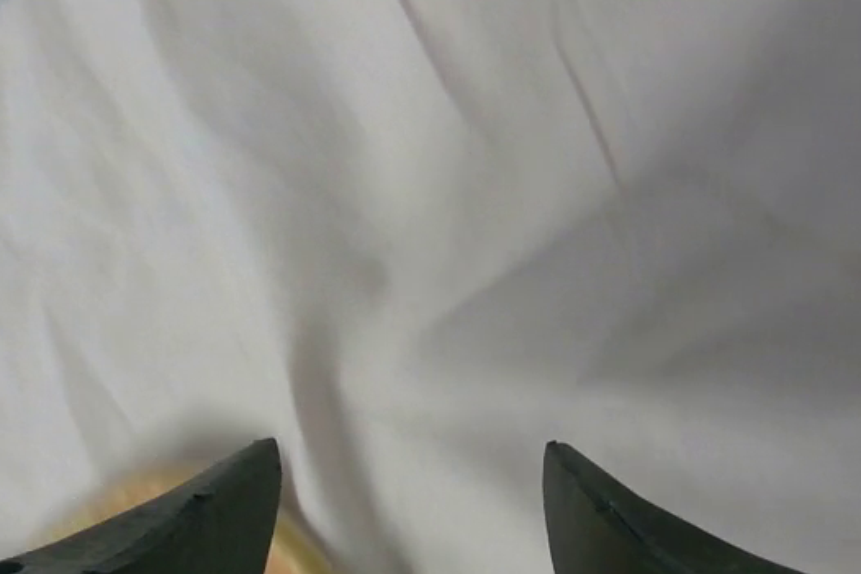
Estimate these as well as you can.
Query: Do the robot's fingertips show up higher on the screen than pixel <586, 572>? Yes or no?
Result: Yes.
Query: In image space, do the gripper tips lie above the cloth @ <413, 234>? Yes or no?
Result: No.
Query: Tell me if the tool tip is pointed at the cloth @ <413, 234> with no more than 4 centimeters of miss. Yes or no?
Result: Yes.
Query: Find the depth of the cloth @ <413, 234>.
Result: It's 17.4 centimeters away.
